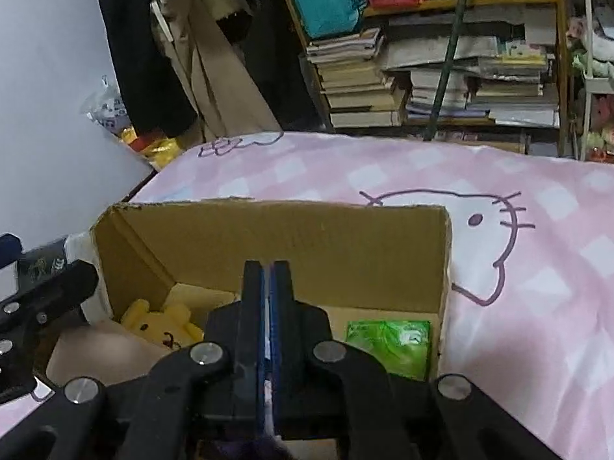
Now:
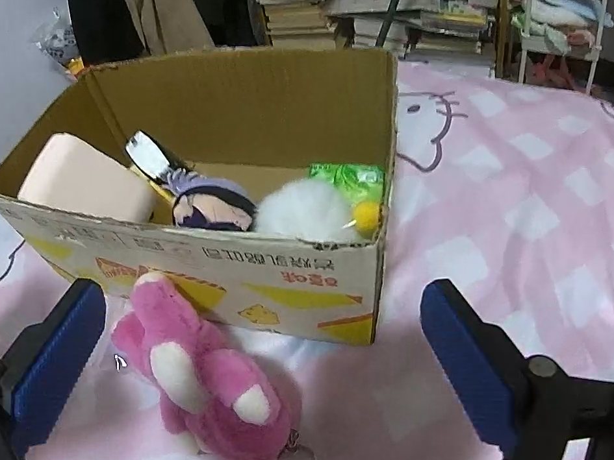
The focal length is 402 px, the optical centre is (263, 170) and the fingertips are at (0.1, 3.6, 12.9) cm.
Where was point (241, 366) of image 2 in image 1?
out of view
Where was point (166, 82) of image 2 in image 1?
[194, 226]
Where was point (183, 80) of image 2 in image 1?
[211, 226]
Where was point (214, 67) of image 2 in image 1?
[242, 217]
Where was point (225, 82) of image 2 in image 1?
[256, 231]
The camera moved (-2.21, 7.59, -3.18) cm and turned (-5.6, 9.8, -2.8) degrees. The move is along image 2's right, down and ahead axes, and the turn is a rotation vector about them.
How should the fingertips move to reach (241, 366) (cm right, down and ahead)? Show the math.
Match in image 1: out of view, so can't triangulate
Estimated depth ≈ 16.9 cm
Right of the camera ≈ -1.0 cm
Down from the camera ≈ 9.0 cm
From the fingertips = (right, down, depth) - fingertips = (-1.0, 9.0, 16.9) - (0.1, 3.6, 12.9) = (-1.1, 5.4, 4.0) cm
Is that point where the fingertips would close? no
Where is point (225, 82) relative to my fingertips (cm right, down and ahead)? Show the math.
Match in image 1: (256, 231)
Lens distortion: small
Corrected for the turn = (256, 231) rotated by (5.6, -9.8, 2.8) degrees = (185, 190)
Parallax in y = 190 - 82 = 108 px
Pixels from centre = 190 - 170 = 20 px
Depth = (focal length × move down - pixels from centre × move ahead) / parallax = (402 × 7.59 - 20 × (-3.18)) / 108 = (3051.18 - (-63.6)) / 108 = 3114.78 / 108 = 28.8 cm
Right of the camera = (x - centre x) × depth / focal length = (225 - 263) × 28.8 / 402 = -2.7 cm
Down from the camera = (y - centre y) × depth / focal length = (82 - 170) × 28.8 / 402 = -6.3 cm
From the fingertips = (right, down, depth) - fingertips = (-2.7, -6.3, 28.8) - (0.1, 3.6, 12.9) = (-2.8, -9.9, 15.9) cm
Is that point where the fingertips would close? no
